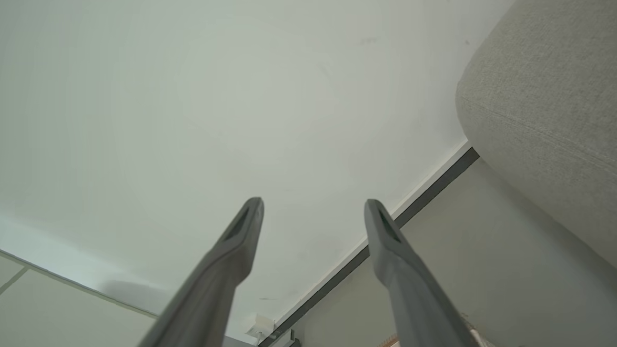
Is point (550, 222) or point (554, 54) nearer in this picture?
point (554, 54)

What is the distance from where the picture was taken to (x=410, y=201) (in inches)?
29.43

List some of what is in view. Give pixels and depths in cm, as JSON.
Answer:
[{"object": "seat", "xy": [570, 95], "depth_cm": 21.1}]

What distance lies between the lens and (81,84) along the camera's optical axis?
618mm

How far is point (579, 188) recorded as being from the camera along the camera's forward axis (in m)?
0.204

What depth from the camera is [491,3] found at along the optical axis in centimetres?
52.8

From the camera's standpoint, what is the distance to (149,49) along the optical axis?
0.585m

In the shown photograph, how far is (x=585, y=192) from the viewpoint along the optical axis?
0.653 feet

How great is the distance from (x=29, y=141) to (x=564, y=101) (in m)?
1.081

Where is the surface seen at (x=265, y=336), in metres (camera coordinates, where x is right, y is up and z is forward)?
(-0.179, -0.672, 1.017)

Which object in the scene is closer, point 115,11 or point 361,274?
point 115,11

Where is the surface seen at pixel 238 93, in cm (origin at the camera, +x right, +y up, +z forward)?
(-16.6, 18.9, 62.9)

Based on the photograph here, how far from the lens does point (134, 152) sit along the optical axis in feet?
2.302

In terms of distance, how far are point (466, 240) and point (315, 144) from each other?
0.441m

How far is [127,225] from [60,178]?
22.1 cm

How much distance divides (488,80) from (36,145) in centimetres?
103.2

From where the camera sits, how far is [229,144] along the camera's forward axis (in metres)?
0.688

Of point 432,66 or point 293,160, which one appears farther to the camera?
point 293,160
